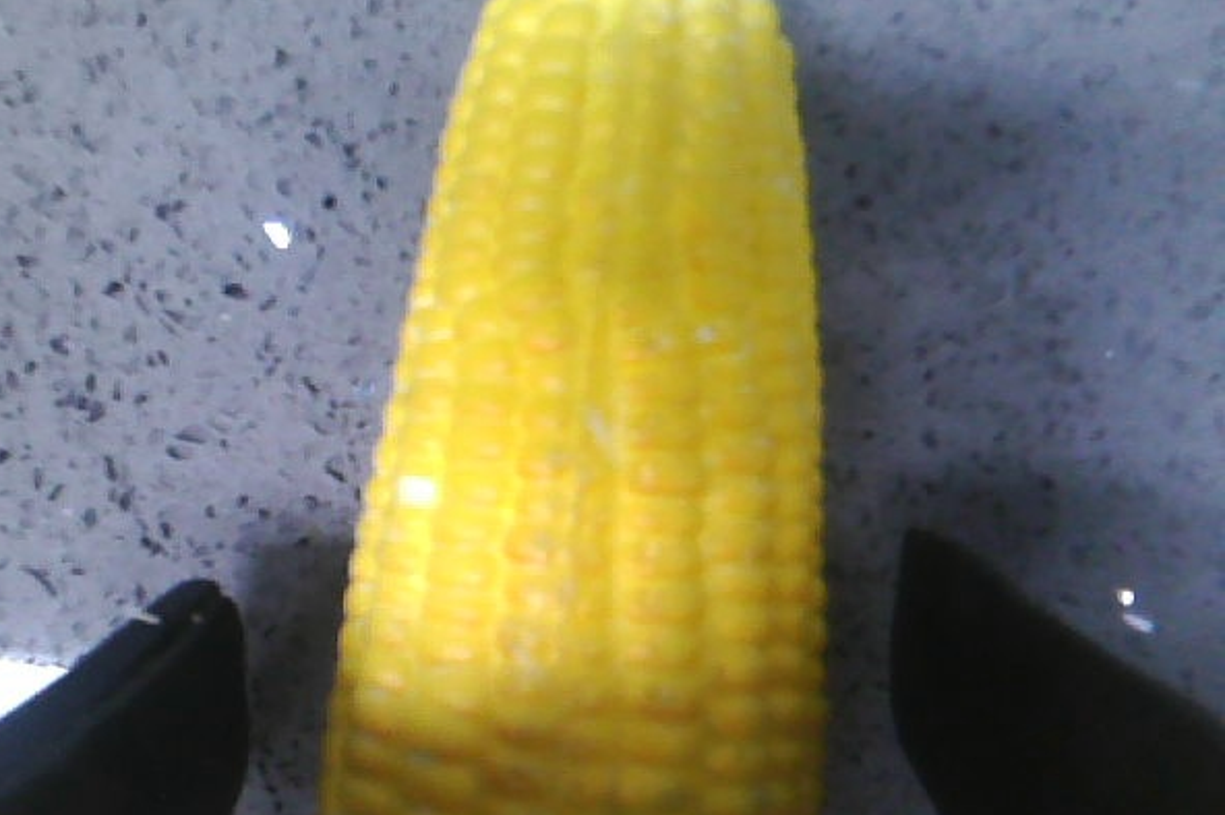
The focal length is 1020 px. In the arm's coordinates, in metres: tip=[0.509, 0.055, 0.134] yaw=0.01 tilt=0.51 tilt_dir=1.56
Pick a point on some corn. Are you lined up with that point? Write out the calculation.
Corn: pixel (578, 698)
Spot straight below the gripper: (582, 648)
Error right in the image ≈ -0.001 m
Error up in the image ≈ -0.001 m
Image right, in the arm's axes = (cos(yaw), sin(yaw)) = (cos(0.01), sin(0.01)) = (1.000, 0.010)
Image up, in the arm's axes = (-sin(yaw), cos(yaw)) = (-0.010, 1.000)
Move = error right · image right + error up · image up = -0.001 · (1.000, 0.010) + (-0.001) · (-0.010, 1.000) = (-0.001, -0.001) m
Target = tip + move = (0.509, 0.055) + (-0.001, -0.001) = (0.508, 0.054) m
Distance to move = √((-0.001)² + (-0.001)²) = 0.001 m
Lined up (within 0.02 m)? 0.001 < 0.02, so yes
